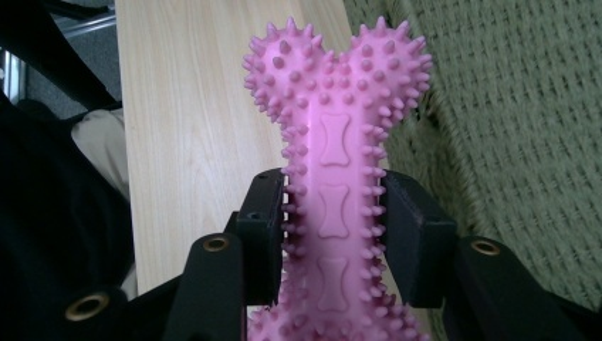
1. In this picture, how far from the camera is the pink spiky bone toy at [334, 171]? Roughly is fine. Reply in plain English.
It's about 3 inches away.
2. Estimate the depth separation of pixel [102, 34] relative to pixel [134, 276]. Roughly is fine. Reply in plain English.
Depth difference is 34 inches.
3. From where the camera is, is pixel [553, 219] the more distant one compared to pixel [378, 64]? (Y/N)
Y
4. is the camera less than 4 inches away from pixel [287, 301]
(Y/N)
Y
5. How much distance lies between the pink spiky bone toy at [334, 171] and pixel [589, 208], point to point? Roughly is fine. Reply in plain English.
10 inches
